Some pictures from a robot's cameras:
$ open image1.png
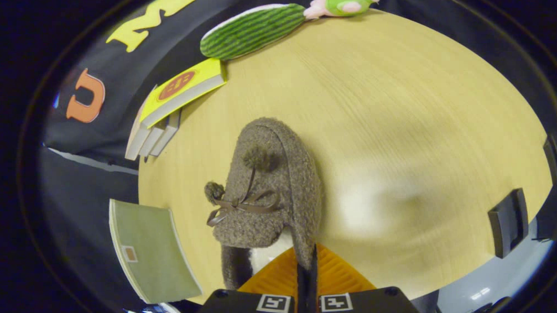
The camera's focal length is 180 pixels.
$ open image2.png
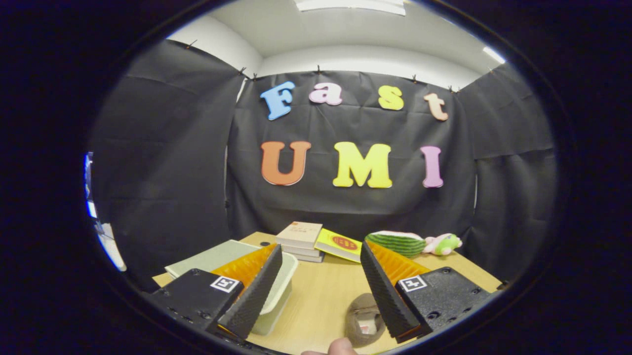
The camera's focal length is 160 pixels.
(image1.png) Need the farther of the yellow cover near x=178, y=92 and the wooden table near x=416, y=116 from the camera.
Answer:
the yellow cover
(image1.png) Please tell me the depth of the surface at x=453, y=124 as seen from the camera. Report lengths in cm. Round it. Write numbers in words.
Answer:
fourteen centimetres
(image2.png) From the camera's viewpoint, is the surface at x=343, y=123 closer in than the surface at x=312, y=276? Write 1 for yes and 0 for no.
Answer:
0
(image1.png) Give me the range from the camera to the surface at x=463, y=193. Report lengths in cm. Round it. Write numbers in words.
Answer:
eleven centimetres
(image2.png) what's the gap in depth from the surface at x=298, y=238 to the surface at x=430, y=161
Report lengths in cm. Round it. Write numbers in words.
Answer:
twenty-one centimetres
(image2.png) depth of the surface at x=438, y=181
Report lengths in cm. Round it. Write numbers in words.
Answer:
eighty-two centimetres
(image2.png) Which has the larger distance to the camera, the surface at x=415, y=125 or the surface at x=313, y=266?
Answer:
the surface at x=415, y=125
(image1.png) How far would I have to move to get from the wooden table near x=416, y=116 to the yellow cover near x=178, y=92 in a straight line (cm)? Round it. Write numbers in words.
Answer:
fifty-three centimetres
